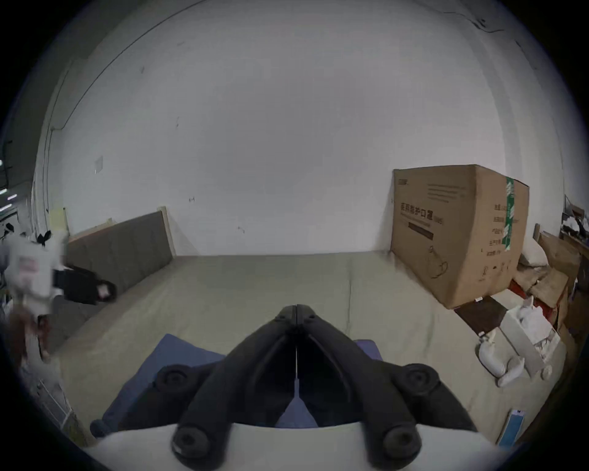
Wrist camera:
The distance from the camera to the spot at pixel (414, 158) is 33 inches.
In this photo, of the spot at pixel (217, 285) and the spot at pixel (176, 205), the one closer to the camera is the spot at pixel (217, 285).
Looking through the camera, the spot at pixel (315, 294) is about 25 inches away.
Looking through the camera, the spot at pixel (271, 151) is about 35 inches away.
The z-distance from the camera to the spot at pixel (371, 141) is 33 inches.
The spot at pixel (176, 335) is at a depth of 16 inches.
